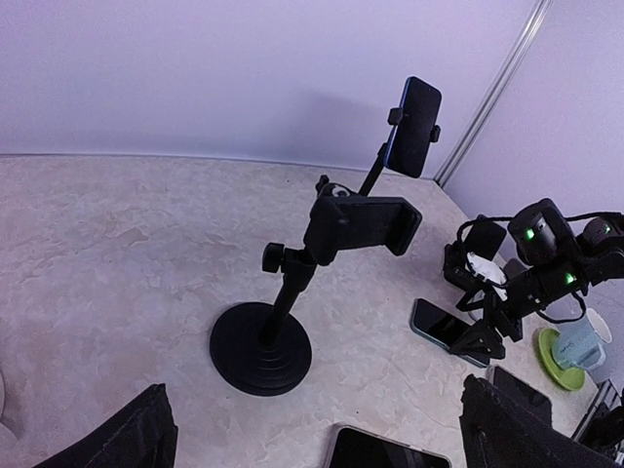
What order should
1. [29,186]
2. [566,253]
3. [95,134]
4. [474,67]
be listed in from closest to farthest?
[566,253]
[29,186]
[95,134]
[474,67]

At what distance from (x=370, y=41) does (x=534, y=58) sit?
498mm

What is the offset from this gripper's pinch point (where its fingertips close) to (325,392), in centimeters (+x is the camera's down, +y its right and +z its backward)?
(12.1, 1.2, -25.4)

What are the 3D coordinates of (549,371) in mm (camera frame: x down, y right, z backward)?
(248, 427, -486)

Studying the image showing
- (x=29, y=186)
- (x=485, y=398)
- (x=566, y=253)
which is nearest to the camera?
(x=485, y=398)

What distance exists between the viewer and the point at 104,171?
47.0 centimetres

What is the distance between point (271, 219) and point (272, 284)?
0.13 metres

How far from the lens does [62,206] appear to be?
1.268ft

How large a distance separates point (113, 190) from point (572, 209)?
93.5cm

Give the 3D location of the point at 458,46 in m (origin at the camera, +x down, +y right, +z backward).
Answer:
(-0.433, 0.334, -0.662)

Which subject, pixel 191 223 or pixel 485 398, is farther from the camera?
pixel 191 223

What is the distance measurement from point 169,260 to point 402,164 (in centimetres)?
34.8

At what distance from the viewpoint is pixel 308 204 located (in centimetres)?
60.3

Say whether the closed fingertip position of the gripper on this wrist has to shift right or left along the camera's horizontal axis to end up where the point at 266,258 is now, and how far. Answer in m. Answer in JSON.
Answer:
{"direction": "left", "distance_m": 0.037}

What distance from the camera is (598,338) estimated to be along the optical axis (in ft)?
1.45

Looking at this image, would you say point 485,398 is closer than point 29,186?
Yes

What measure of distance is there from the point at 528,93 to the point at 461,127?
0.717 ft

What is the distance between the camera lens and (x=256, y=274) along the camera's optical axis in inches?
17.37

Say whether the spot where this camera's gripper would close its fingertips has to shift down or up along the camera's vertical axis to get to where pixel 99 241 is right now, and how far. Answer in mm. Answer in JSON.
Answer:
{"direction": "up", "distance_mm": 43}

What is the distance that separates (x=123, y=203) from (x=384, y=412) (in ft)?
1.44

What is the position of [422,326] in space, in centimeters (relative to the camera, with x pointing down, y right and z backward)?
(13.3, 15.9, -47.3)

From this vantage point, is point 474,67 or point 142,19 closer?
point 142,19

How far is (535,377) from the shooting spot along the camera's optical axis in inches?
18.80

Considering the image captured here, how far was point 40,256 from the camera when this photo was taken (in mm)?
320

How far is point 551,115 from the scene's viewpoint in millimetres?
682

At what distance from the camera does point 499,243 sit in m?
0.56

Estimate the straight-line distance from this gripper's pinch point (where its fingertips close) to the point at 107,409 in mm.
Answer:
264
